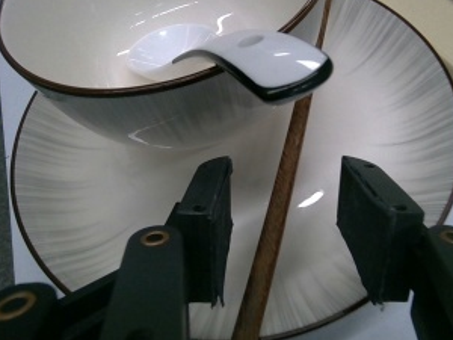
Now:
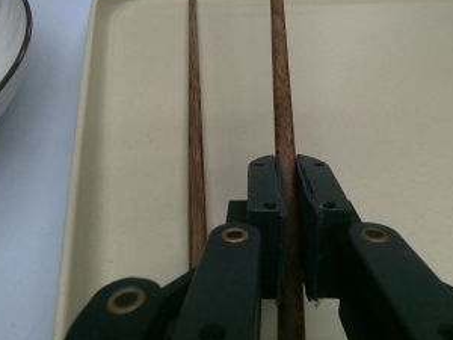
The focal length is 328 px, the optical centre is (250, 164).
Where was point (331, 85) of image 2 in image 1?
out of view
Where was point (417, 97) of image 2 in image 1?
out of view
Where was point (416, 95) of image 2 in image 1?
out of view
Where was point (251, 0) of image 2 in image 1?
out of view
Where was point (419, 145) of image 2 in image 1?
out of view
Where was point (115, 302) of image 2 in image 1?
on the gripper
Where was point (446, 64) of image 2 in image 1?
out of view
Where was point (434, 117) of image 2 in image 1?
out of view
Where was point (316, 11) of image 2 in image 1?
out of view
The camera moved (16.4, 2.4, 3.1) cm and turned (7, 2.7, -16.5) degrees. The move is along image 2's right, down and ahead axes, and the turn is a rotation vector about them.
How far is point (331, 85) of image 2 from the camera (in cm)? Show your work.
Match in image 1: out of view, so can't triangulate
Depth by eye: about 17.2 cm
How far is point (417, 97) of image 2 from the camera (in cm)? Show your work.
Match in image 1: out of view, so can't triangulate
Depth by eye: about 17.3 cm
